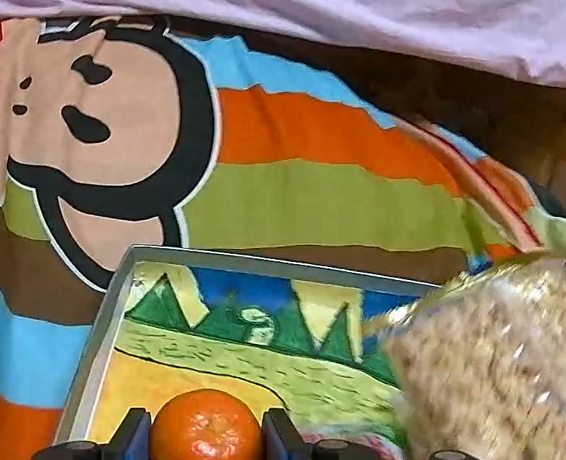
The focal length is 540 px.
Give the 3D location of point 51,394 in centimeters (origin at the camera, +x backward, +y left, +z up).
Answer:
(-28.6, 13.5, -9.6)

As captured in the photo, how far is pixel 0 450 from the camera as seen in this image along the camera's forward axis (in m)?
0.24

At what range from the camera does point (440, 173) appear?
0.55 meters

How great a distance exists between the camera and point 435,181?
1.740ft

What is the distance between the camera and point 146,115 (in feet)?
1.47

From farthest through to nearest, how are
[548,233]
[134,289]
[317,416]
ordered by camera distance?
1. [548,233]
2. [134,289]
3. [317,416]

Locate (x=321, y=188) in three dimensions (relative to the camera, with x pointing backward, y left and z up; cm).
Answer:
(-45.1, -3.2, 3.5)

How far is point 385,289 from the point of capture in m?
0.40

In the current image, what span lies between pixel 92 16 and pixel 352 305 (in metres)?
0.38

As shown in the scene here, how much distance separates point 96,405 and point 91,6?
1.312ft

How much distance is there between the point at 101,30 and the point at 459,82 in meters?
0.58

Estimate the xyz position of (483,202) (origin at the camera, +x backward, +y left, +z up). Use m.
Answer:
(-0.531, -0.208, 0.032)

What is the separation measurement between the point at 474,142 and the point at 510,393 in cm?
70.9

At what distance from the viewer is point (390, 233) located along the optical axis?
45.9cm

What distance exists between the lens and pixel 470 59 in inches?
22.14

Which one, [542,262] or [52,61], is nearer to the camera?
[542,262]

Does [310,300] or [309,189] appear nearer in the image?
[310,300]

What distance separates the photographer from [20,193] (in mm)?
362

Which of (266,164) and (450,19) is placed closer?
(266,164)

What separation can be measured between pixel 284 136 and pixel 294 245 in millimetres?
105

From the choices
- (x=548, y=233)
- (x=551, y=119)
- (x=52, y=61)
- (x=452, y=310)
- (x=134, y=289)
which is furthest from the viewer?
(x=551, y=119)

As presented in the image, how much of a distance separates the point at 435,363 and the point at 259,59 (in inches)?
17.30

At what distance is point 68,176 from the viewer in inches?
15.32
